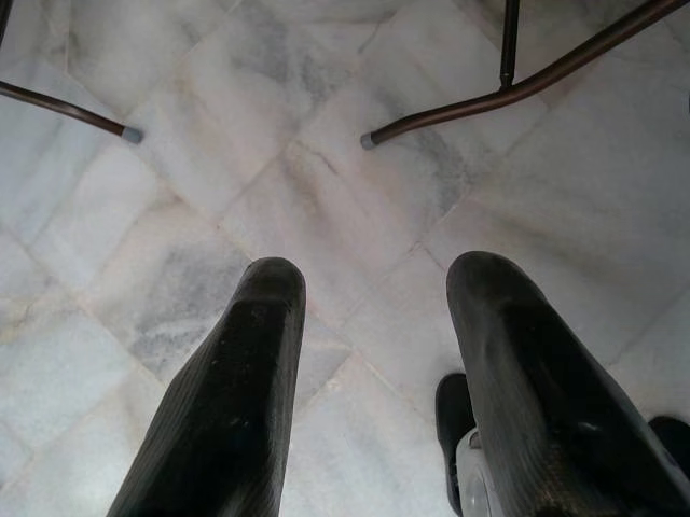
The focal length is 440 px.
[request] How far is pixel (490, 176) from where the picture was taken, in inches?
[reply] 26.5 inches
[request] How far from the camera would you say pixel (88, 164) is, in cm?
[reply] 78.0 centimeters
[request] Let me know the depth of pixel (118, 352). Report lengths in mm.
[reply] 707 millimeters
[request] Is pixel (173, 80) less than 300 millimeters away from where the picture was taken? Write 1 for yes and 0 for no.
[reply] 0
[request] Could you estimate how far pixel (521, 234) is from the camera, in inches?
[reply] 25.7 inches
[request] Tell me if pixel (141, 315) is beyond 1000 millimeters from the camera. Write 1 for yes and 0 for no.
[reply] 0
